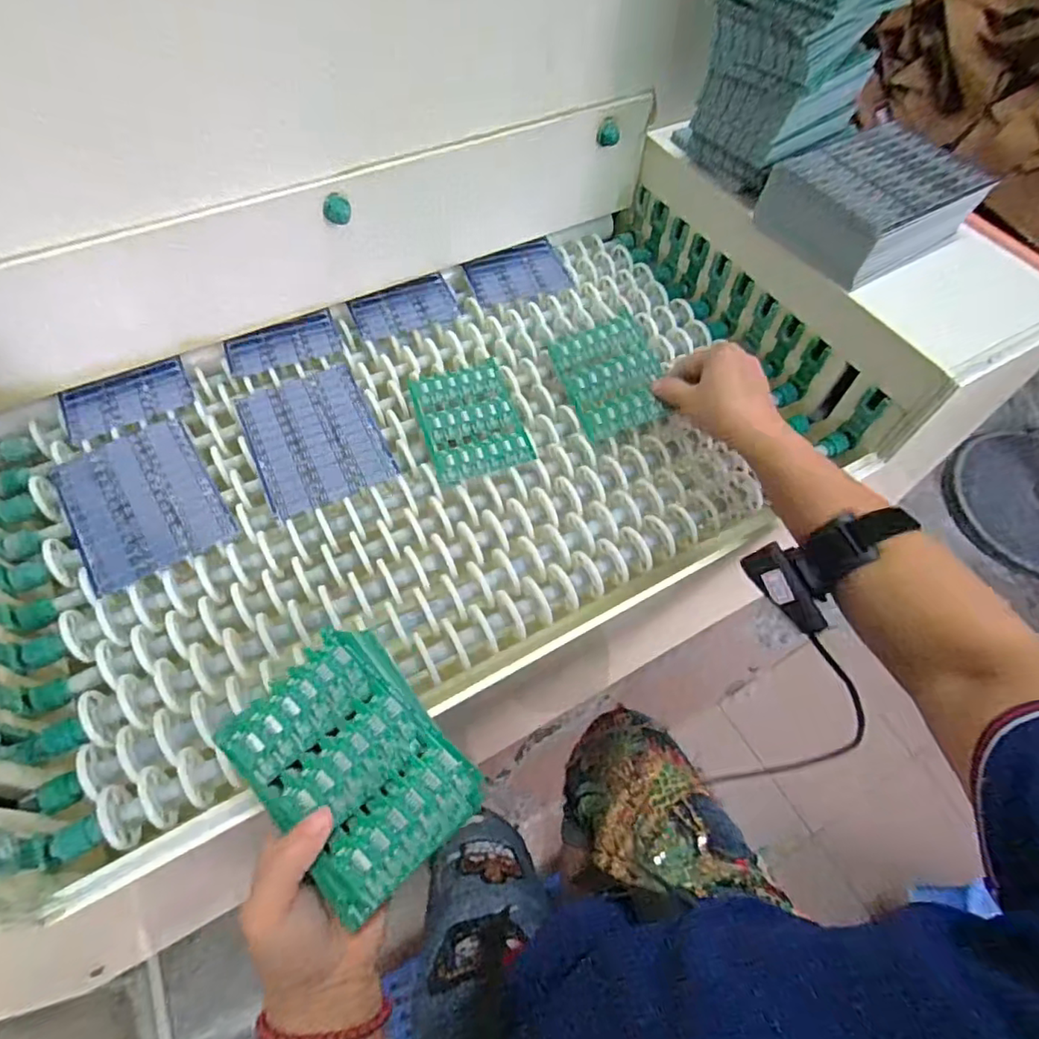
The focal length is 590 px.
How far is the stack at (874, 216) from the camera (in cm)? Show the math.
Endpoints: (794, 158), (934, 251)
True size ≈ 15.0 cm
Size in the image = √((934 − 794)² + (251 − 158)²) = 168 px
Depth = focal length × true size ÷ size in the image = 590 × 15.0 ÷ 168 = 52.7 cm
